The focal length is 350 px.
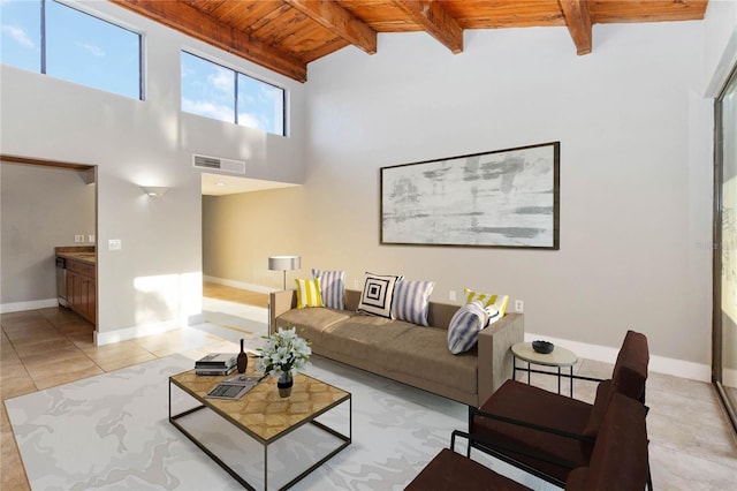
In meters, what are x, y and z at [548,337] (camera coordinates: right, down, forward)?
(2.09, 1.06, 4.09)

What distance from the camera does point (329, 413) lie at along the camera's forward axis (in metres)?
2.70

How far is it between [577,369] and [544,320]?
0.70m

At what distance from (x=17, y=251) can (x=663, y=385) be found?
8937 millimetres

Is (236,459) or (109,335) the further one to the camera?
(109,335)

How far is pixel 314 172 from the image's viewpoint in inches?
258

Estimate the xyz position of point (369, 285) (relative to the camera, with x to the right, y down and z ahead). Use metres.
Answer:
(0.01, 0.44, 3.94)

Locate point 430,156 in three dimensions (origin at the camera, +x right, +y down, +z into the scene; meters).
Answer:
(0.86, -1.25, 4.94)

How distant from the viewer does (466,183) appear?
4.57 metres

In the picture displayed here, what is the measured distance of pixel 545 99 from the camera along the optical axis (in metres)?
4.01

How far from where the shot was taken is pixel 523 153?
4129 millimetres

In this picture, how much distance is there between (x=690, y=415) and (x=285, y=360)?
3.03 meters

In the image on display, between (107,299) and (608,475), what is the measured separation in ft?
17.1

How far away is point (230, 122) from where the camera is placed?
5621 millimetres

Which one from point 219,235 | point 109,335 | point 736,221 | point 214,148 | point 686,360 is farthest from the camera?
point 219,235

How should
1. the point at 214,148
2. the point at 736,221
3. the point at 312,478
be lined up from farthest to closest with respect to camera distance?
the point at 214,148, the point at 736,221, the point at 312,478

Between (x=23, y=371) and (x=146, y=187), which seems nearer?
(x=23, y=371)

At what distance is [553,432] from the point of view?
58.6 inches

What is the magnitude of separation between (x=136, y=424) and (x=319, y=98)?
561 cm

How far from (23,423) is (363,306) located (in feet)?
9.37

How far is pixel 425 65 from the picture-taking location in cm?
495

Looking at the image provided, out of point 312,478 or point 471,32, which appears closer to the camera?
point 312,478

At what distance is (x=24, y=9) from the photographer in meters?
3.88
